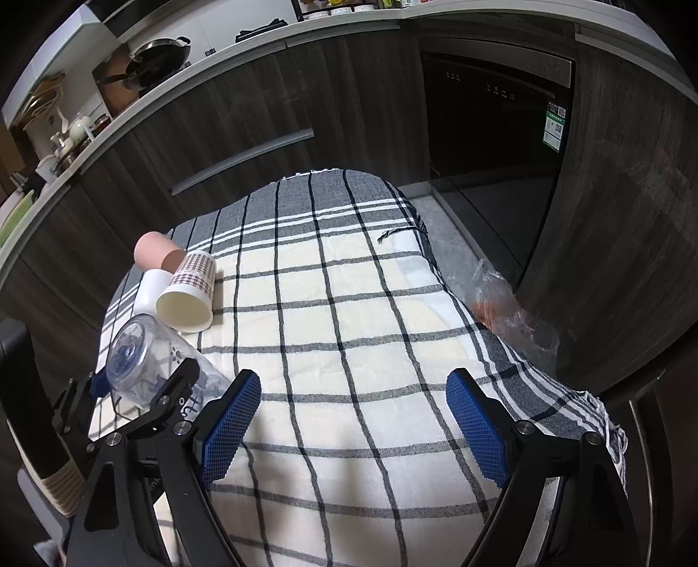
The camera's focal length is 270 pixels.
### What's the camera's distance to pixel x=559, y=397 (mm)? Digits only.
157

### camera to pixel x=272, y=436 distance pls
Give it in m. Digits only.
0.208

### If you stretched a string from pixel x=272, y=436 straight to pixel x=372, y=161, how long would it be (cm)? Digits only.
96.6

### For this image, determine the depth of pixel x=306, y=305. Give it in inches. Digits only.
11.2

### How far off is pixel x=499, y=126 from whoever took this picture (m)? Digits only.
0.428

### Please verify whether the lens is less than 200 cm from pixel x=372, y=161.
Yes.

